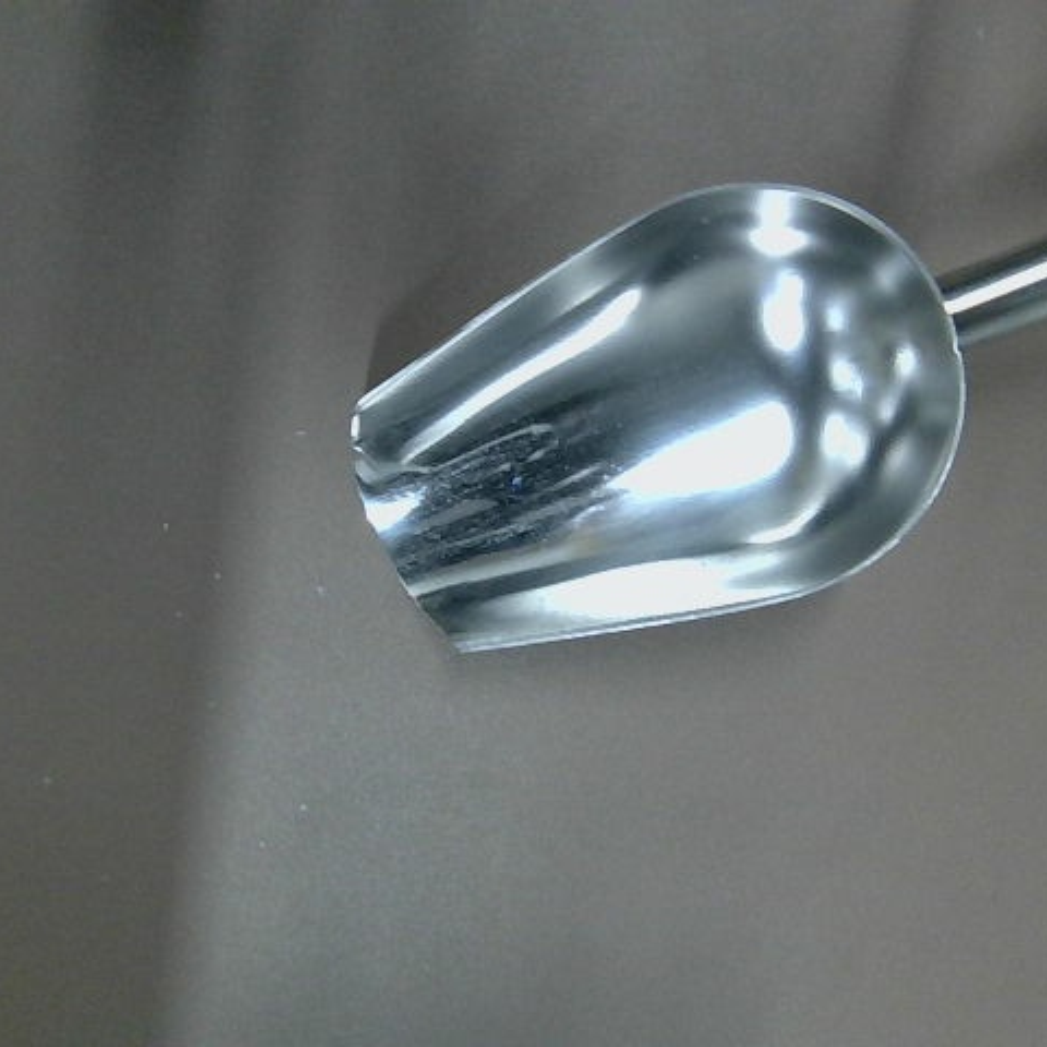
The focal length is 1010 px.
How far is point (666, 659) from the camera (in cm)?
28.1
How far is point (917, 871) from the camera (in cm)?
29.7
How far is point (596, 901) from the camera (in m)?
0.29
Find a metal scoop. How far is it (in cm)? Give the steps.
Pixel: (703, 419)
Edges: (715, 189), (903, 533)
Apparent span = √((903 − 715)² + (533 − 189)²) = 392 px
Physical span ≈ 9.3 cm
Distance from the camera = focal length × physical span ÷ apparent span = 1010 × 9.3 ÷ 392 = 24.0 cm
